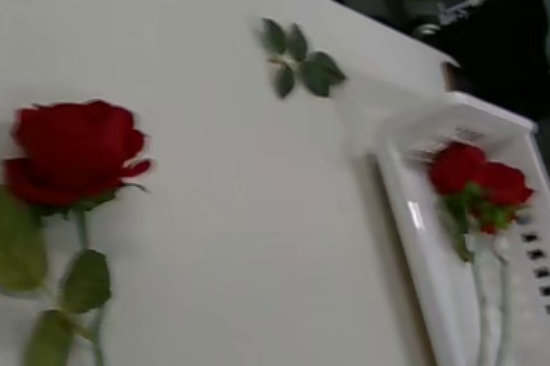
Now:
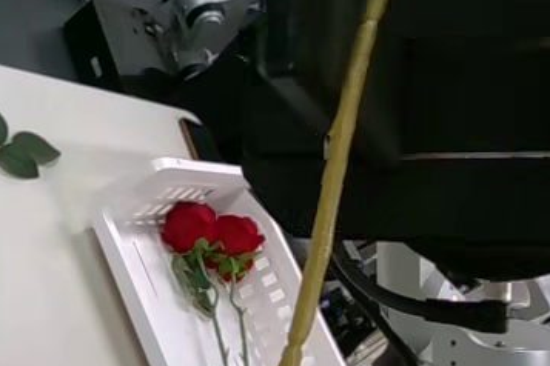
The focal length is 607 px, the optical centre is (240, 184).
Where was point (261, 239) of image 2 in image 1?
[528, 193]
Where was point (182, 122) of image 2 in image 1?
[444, 65]
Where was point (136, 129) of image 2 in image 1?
[406, 66]
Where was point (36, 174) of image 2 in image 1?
[327, 94]
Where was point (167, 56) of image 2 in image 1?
[394, 5]
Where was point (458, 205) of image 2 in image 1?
out of view
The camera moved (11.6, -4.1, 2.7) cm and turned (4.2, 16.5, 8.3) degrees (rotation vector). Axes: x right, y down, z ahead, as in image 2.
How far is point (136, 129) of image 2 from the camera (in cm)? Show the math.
Match in image 1: (406, 66)
Lens distortion: small
Corrected for the turn = (406, 66) rotated by (-4.2, -16.5, -8.3) degrees = (212, 105)
Parallax in x = 212 − 136 = 76 px
Pixels from centre = 212 − 240 = -28 px
Depth = (focal length × move right − pixels from centre × move ahead) / parallax = (607 × 11.6 − (-28) × 2.7) / 76 = (7041.2 − (-75.6)) / 76 = 7116.8 / 76 = 93.6 cm
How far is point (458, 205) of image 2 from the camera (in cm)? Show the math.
Match in image 1: out of view, so can't triangulate
Estimated depth ≈ 14.3 cm
